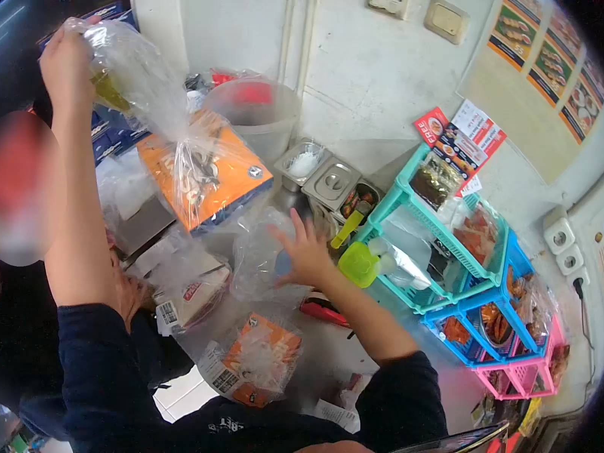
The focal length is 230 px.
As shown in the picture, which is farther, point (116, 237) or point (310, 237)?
point (116, 237)

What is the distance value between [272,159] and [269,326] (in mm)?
455

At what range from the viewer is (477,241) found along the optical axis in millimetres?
374

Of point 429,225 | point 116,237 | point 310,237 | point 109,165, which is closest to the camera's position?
point 429,225

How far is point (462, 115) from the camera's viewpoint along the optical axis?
348 millimetres

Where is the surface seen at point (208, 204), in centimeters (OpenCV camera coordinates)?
(-14.2, -3.4, 33.6)

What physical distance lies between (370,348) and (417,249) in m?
0.307

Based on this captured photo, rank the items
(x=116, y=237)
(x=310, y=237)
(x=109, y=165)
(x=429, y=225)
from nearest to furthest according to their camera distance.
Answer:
(x=429, y=225) → (x=310, y=237) → (x=116, y=237) → (x=109, y=165)

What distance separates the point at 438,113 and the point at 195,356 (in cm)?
78.0

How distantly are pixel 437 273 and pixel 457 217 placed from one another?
0.532ft

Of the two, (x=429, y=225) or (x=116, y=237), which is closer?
(x=429, y=225)

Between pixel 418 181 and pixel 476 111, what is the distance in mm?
207

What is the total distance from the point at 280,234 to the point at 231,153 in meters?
0.175

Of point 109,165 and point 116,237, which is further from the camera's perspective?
point 109,165

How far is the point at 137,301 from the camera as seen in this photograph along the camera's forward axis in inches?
13.41

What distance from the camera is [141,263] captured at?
1.676ft

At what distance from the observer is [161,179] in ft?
1.067

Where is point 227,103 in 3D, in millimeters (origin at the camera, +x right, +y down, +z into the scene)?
(-237, -409, 661)

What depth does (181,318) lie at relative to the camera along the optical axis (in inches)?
17.44

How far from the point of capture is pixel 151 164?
1.085ft

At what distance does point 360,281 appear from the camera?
52.3cm

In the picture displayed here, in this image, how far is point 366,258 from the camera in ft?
1.790

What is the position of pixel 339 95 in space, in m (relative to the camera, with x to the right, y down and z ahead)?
(0.105, -0.337, 0.532)
